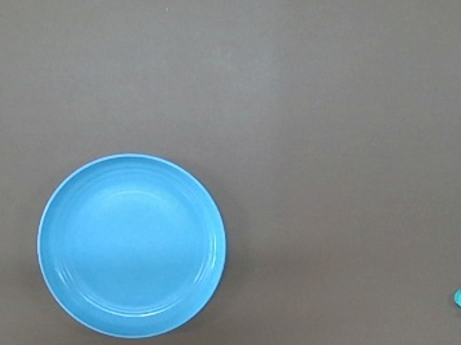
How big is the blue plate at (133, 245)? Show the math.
True size ≈ 19.7 cm
Edge pixels: (37, 245), (225, 245)
Size in pixels = 225 - 37 = 188 px
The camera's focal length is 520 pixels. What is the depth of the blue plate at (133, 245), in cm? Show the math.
Depth = focal length * true size / size in pixels = 520 * 19.7 / 188 = 54.5 cm
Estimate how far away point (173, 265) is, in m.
0.56
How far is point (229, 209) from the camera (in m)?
0.56
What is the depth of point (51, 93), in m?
0.54
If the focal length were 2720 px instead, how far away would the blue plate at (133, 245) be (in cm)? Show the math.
Depth = focal length * true size / size in pixels = 2720 * 19.7 / 188 = 285.0 cm
